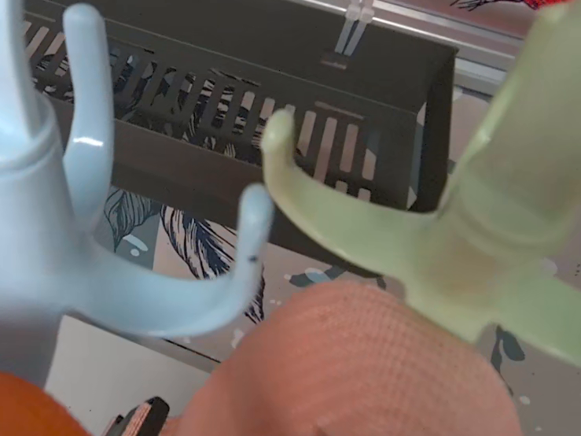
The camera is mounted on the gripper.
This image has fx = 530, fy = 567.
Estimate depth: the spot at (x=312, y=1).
~13.0 in
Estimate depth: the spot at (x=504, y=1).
~14.9 in
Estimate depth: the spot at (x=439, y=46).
~13.3 in
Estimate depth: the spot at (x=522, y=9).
~14.9 in
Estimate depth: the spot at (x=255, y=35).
~13.7 in
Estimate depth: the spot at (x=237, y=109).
~13.7 in
